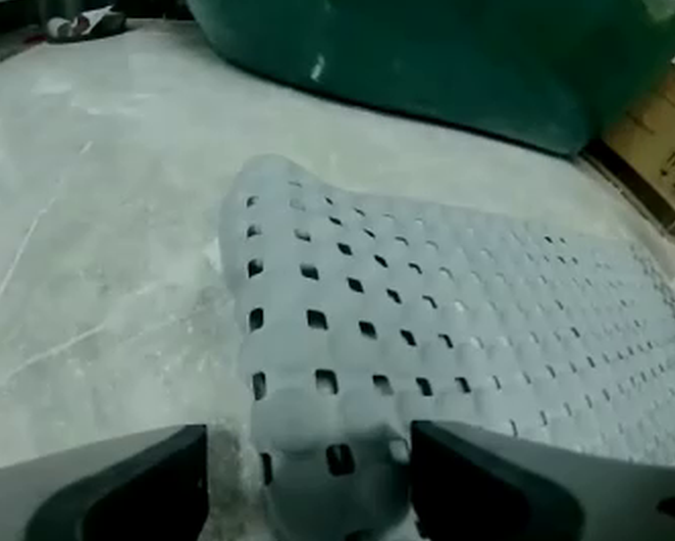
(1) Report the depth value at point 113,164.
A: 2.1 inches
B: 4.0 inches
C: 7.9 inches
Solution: C
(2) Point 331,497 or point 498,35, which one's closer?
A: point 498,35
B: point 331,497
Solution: B
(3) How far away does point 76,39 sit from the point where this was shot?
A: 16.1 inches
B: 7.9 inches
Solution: A
